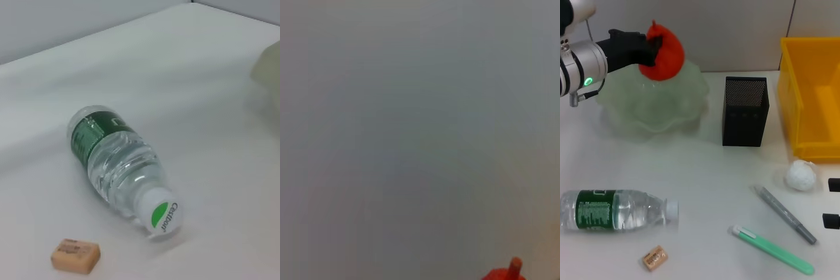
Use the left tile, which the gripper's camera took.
**How wide is the bottle at pixel (121, 167), so I know how far to open the claw?**
The real-world width of the bottle at pixel (121, 167) is close to 2.4 inches.

**What is the distance between the camera and the bottle at pixel (121, 167)?**
The bottle at pixel (121, 167) is at a depth of 17.4 inches.

